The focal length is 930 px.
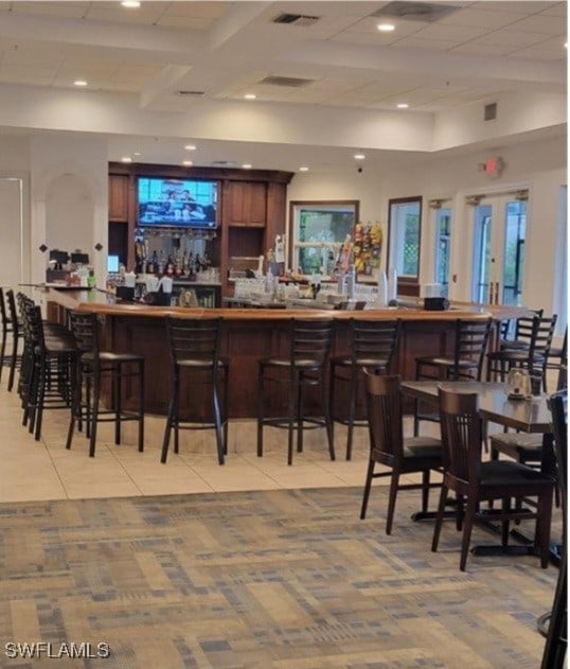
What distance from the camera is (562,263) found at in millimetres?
10375

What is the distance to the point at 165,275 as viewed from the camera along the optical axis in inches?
595

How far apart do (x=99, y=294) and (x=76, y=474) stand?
3.51m

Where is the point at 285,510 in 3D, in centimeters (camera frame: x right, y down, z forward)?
(0, 104, 549)

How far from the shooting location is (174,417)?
22.1ft

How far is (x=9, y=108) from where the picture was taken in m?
10.8

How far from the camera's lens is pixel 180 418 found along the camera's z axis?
7.18m

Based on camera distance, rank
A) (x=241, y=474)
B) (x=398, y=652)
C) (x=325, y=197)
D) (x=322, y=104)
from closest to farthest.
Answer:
(x=398, y=652) → (x=241, y=474) → (x=322, y=104) → (x=325, y=197)

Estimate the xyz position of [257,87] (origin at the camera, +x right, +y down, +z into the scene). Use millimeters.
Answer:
(-302, -2760, 10359)

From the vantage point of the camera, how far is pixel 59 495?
565 centimetres

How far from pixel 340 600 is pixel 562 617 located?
4.51ft

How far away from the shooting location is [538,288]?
34.9ft

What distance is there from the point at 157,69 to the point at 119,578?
657 cm

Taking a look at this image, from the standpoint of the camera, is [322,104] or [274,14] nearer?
[274,14]

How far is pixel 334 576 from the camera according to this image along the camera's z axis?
4391 mm

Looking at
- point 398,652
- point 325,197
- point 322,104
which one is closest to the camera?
point 398,652

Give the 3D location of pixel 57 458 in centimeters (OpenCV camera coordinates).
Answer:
(-162, 89, 662)

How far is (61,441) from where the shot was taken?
7.16 m

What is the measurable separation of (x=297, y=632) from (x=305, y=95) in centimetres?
815

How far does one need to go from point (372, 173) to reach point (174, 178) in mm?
3254

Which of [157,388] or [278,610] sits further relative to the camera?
[157,388]

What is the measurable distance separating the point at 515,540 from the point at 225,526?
158cm

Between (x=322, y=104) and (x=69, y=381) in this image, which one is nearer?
(x=69, y=381)
